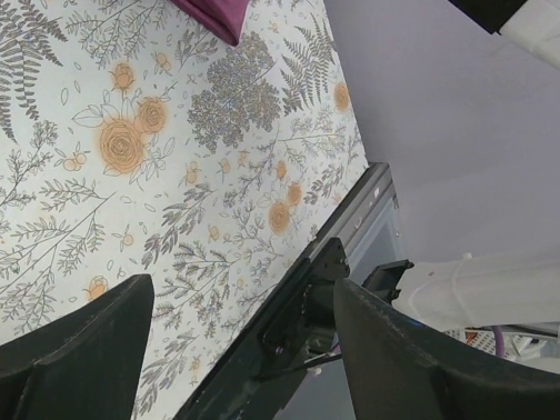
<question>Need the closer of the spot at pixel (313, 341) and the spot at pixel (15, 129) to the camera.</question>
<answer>The spot at pixel (15, 129)</answer>
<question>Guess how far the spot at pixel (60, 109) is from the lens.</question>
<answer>Around 0.308m</answer>
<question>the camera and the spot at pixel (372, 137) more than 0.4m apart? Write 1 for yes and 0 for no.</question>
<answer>1</answer>
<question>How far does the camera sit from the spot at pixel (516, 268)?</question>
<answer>Around 0.376m</answer>
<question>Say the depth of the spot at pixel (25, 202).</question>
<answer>Around 0.288m</answer>
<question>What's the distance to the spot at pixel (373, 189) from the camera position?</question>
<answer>Around 0.714m</answer>
